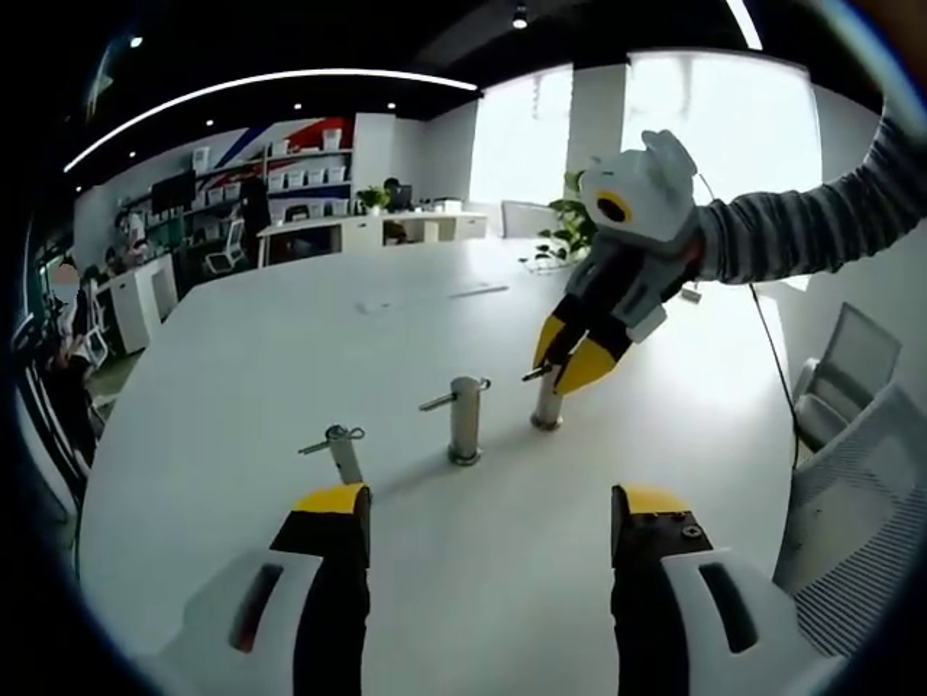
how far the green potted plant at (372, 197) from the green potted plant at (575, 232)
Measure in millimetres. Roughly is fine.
In the real scene, the green potted plant at (372, 197) and the green potted plant at (575, 232) are separated by 2845 mm, point to point.
